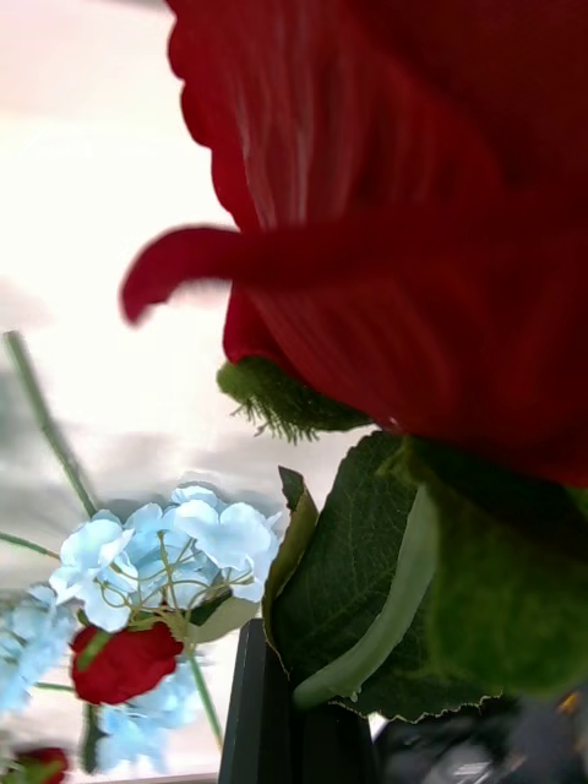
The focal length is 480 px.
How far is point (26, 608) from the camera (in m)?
0.38
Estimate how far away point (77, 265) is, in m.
0.24
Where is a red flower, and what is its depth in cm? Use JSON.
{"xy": [125, 665], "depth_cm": 35.4}
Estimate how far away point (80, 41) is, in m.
0.18
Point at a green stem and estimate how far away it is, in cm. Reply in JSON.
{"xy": [49, 425], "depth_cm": 29.6}
